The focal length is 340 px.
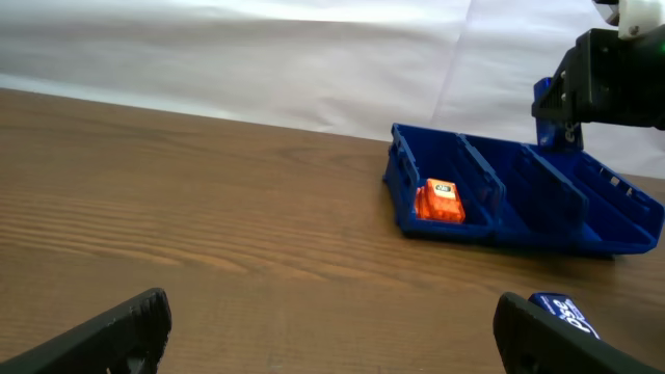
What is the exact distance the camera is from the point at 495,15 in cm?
50.6

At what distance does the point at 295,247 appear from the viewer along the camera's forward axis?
1.162ft

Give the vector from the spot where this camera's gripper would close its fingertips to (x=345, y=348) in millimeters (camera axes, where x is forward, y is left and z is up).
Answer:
(169, -16, -91)

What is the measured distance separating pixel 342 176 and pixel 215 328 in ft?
0.94

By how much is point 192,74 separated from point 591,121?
21.44 inches

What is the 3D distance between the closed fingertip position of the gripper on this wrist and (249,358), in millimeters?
184

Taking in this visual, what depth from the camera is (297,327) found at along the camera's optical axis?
0.902 ft

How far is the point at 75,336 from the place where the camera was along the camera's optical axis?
7.0cm

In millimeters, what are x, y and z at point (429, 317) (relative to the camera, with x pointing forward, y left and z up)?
(303, -94, -117)

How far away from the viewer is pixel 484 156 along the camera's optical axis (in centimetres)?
50.1

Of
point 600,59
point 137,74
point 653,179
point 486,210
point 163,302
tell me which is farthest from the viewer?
point 653,179

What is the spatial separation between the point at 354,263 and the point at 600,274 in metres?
0.30

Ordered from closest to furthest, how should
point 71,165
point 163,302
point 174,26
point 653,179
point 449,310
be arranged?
point 163,302, point 449,310, point 71,165, point 174,26, point 653,179

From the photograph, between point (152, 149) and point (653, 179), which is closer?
point (152, 149)

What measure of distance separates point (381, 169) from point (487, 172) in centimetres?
17.3

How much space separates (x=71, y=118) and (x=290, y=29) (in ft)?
1.21

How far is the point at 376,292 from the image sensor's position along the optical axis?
1.047ft

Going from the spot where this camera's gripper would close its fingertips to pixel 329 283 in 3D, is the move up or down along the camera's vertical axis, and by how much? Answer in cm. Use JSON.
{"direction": "down", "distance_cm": 5.5}

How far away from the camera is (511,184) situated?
49.2 cm

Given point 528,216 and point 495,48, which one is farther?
point 495,48

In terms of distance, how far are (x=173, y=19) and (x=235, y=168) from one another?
0.873 feet

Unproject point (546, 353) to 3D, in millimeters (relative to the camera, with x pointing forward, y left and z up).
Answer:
(69, -46, -34)

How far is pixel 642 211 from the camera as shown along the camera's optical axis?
1.297ft

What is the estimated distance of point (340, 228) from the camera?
393mm

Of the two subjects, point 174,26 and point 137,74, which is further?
point 137,74

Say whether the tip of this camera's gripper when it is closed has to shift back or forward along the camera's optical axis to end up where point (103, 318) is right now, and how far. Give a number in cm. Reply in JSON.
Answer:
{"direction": "back", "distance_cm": 1.9}

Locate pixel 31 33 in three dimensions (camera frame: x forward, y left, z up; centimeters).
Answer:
(53.3, 46.8, 24.6)
